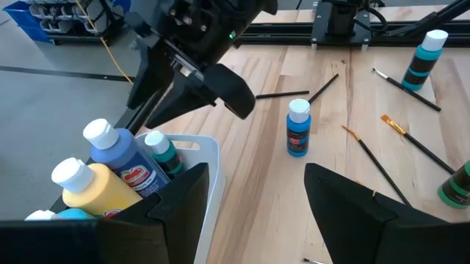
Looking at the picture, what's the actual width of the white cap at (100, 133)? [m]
0.033 m.

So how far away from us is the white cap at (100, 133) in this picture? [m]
0.243 m.

